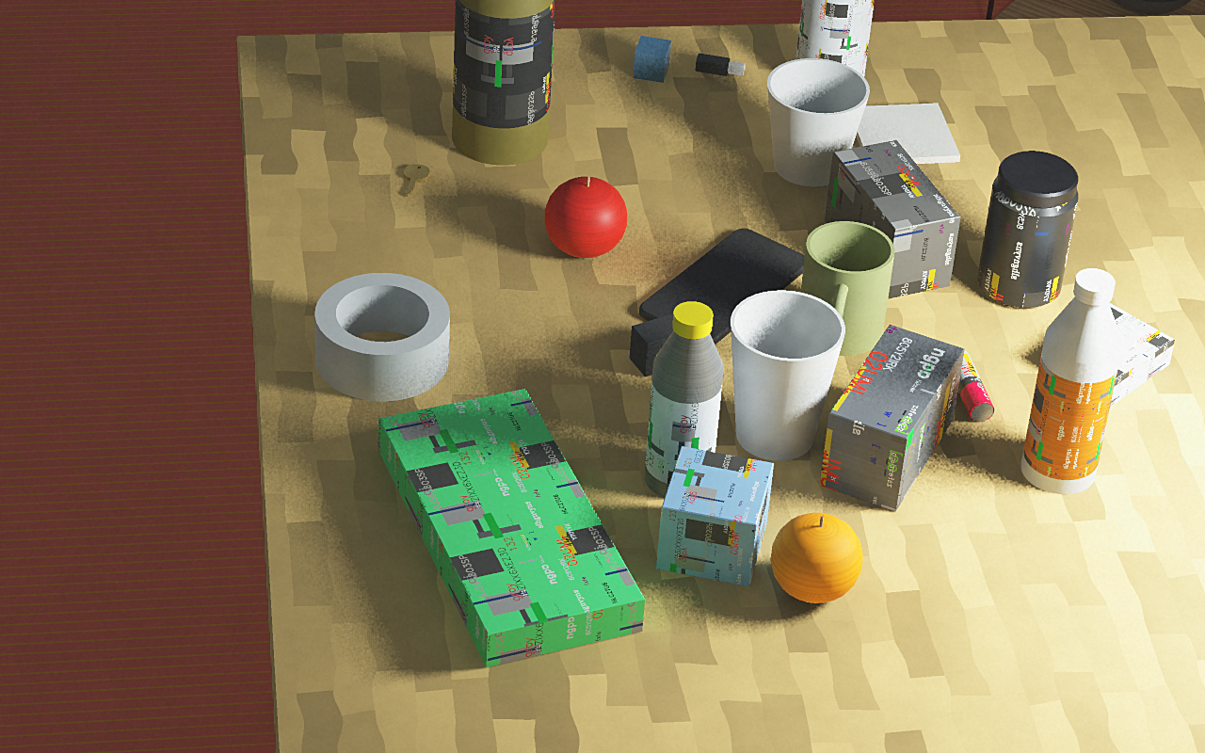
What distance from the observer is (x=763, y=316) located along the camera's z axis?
2.375 meters

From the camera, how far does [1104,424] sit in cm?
234.0

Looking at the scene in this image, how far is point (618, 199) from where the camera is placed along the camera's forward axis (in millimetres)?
2554

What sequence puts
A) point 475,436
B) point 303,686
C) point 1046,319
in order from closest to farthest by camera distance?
point 303,686
point 475,436
point 1046,319

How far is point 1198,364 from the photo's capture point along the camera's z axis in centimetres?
250.8

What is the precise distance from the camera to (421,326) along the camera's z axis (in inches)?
96.88

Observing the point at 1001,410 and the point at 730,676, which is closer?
the point at 730,676

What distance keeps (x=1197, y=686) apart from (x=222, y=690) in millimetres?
1303

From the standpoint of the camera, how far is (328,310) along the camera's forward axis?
242.4cm

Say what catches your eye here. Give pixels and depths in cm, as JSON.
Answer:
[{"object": "plug", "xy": [718, 65], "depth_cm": 281.0}, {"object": "cup", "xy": [813, 116], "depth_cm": 261.8}]

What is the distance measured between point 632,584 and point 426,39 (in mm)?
814

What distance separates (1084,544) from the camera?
232.1 cm

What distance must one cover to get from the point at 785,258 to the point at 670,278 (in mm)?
103

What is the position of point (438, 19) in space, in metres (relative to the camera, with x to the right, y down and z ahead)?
(-0.235, -0.512, 4.258)

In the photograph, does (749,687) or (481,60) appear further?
(481,60)

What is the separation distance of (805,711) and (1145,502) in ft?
1.238

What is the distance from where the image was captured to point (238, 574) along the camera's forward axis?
10.925 ft

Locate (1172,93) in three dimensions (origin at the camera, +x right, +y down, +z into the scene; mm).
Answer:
(543, -270, 2835)
